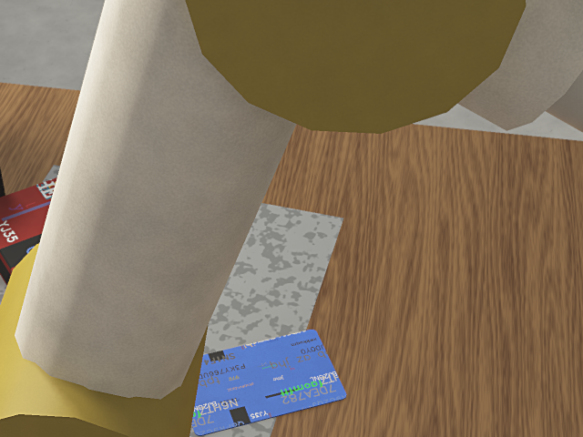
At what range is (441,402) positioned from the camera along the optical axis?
0.622 m

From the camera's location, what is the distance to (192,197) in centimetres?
33.9

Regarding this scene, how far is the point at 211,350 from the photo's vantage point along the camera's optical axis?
646mm

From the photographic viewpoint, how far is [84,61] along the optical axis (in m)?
2.528

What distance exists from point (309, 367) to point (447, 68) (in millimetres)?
361

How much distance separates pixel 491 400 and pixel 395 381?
0.053 m

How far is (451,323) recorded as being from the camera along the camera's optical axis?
0.666 metres

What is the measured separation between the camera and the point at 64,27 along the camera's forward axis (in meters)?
2.630

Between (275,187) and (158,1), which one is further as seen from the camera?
(275,187)

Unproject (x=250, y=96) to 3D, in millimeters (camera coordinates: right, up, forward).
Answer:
(-11, 33, 310)

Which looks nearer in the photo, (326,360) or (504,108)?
(504,108)

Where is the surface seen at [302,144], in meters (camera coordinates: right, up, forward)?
(0.008, 0.052, 0.791)

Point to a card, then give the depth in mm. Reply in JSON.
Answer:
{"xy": [264, 381], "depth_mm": 629}

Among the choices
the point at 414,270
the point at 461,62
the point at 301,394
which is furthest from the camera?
the point at 414,270

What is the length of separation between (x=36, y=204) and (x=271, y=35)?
42.7cm

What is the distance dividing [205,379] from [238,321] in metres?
0.048

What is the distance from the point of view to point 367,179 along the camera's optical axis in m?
0.764

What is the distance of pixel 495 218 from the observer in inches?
29.02
